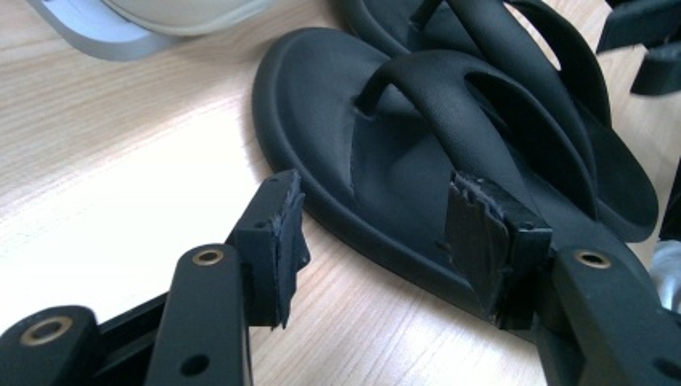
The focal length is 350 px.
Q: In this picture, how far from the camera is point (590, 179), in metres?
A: 0.215 m.
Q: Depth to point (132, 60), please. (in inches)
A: 6.4 in.
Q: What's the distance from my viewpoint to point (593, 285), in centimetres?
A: 6.2 cm.
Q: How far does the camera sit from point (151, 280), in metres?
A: 0.135 m.
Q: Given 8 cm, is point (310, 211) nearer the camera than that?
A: No.
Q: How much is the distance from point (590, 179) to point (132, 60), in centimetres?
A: 26.4 cm.
